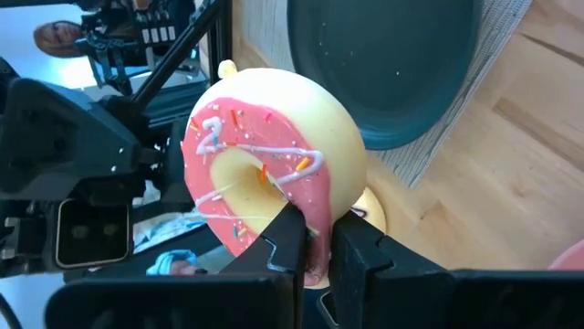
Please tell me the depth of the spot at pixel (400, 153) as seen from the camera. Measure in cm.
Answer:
27 centimeters
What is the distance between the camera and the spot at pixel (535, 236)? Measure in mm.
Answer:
196 millimeters
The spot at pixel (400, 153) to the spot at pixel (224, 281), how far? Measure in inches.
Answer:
10 inches
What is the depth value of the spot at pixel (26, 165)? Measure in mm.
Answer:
137 millimeters
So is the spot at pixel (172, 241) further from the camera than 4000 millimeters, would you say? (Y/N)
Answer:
N
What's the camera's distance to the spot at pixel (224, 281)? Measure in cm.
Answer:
3 centimeters
